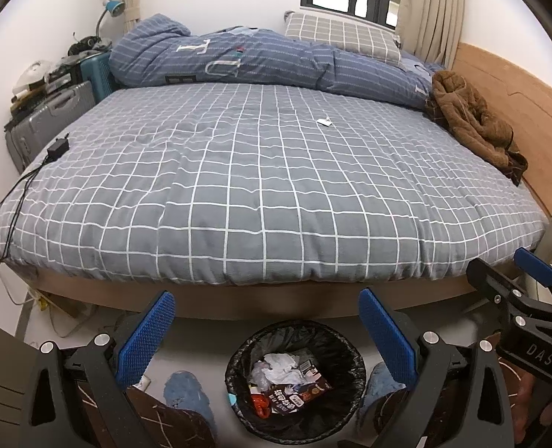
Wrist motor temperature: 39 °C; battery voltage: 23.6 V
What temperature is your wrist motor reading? My wrist motor is reading 39 °C.
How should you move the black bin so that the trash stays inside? Keep it upright.
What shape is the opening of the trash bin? Round
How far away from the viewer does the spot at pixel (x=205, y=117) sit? about 52.6 cm
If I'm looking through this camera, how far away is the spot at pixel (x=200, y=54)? about 74.1 cm
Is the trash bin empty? No, it has trash in it.
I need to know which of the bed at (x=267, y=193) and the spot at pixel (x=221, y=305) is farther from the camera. the spot at pixel (x=221, y=305)
